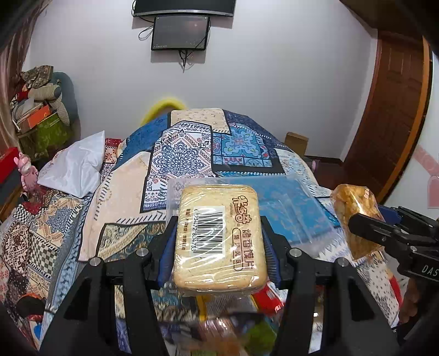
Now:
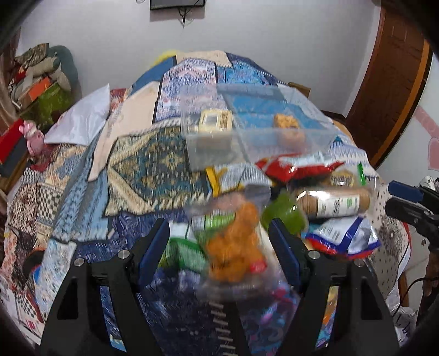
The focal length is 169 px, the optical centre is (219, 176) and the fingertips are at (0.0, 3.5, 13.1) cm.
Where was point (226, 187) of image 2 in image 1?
[212, 314]
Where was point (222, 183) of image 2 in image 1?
[208, 310]
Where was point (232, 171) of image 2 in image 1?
[218, 300]
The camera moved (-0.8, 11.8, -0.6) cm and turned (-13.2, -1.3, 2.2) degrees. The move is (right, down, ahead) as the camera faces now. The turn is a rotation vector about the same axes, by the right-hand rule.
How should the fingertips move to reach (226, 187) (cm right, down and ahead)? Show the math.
Match in image 1: (212, 314)
Lens distortion: too large to triangulate
Depth ~ 19.9 cm
Right of the camera = (x - centre x) * depth / focal length = (226 - 219) * 19.9 / 169 = 0.8 cm
Down from the camera = (y - centre y) * depth / focal length = (187 - 176) * 19.9 / 169 = 1.3 cm
From the fingertips = (right, down, depth) - fingertips = (0.8, 1.3, 19.9) - (0.0, 3.5, 13.1) = (0.8, -2.2, 6.8) cm
Between the fingers? no
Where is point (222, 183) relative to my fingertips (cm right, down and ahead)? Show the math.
Match in image 1: (208, 310)
Lens distortion: too large to triangulate
Depth ~ 20.1 cm
Right of the camera = (x - centre x) * depth / focal length = (222 - 219) * 20.1 / 169 = 0.4 cm
Down from the camera = (y - centre y) * depth / focal length = (183 - 176) * 20.1 / 169 = 0.8 cm
From the fingertips = (right, down, depth) - fingertips = (0.4, 0.8, 20.1) - (0.0, 3.5, 13.1) = (0.4, -2.7, 7.0) cm
Between the fingers? no
